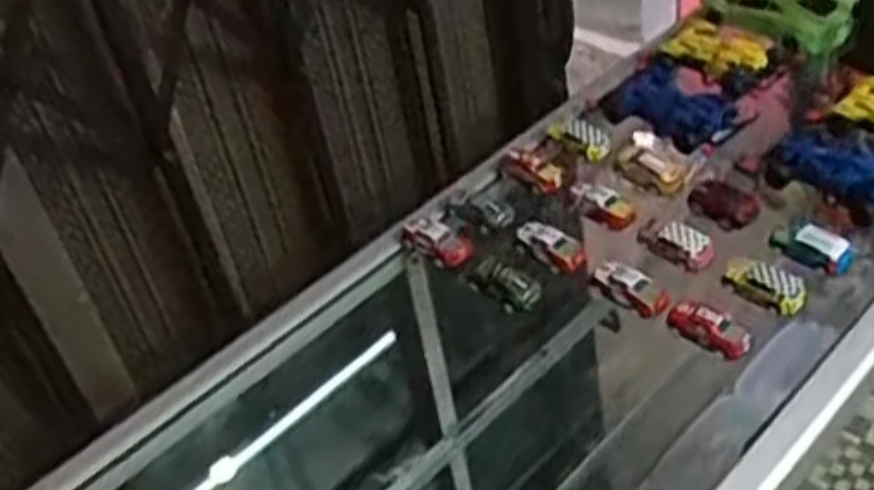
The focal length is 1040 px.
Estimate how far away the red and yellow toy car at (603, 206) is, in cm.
88.4
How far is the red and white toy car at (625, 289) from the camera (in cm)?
78.7
